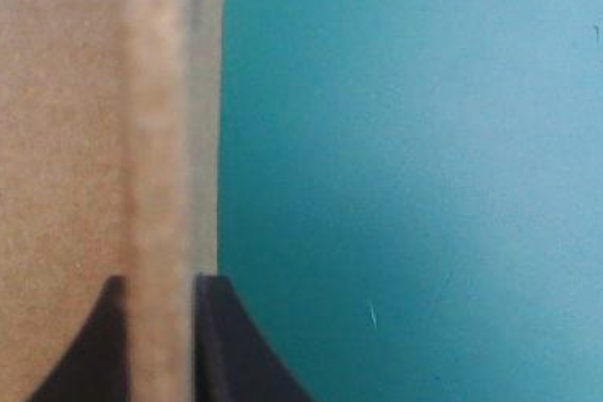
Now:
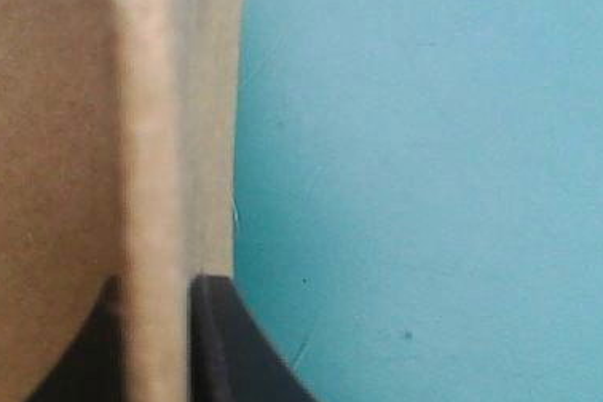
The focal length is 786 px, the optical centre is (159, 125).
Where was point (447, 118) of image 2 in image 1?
[549, 222]
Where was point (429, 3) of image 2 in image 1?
[526, 123]
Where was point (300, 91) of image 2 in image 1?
[414, 199]
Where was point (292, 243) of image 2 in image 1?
[412, 332]
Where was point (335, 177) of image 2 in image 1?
[449, 274]
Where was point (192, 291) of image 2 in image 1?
on the gripper
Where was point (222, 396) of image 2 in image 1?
on the gripper
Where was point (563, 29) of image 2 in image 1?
out of view
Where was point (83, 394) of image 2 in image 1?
on the gripper
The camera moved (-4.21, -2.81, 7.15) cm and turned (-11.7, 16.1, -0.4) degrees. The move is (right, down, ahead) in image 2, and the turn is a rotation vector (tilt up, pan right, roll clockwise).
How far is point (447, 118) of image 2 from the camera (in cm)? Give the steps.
Match in image 1: (549, 222)
Lens distortion: small
Corrected for the turn = (549, 222) rotated by (11.7, -16.1, 0.4) degrees = (300, 60)
Disparity in x = 300 - 447 = -147 px
Pixels from centre = 300 - 159 = 141 px
Depth = (focal length * move right - pixels from centre * move ahead) / disparity = (786 * (-4.21) - 141 * 7.15) / (-147) = (-3309.06 - 1008.15) / (-147) = -4317.21 / (-147) = 29.4 cm
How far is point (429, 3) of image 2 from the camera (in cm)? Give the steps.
Match in image 1: (526, 123)
Lens distortion: small
Corrected for the turn = (526, 123) rotated by (11.7, -16.1, 0.4) degrees = (287, -32)
Disparity in x = 287 - 429 = -142 px
Pixels from centre = 287 - 159 = 128 px
Depth = (focal length * move right - pixels from centre * move ahead) / disparity = (786 * (-4.21) - 128 * 7.15) / (-142) = (-3309.06 - 915.2) / (-142) = -4224.26 / (-142) = 29.7 cm
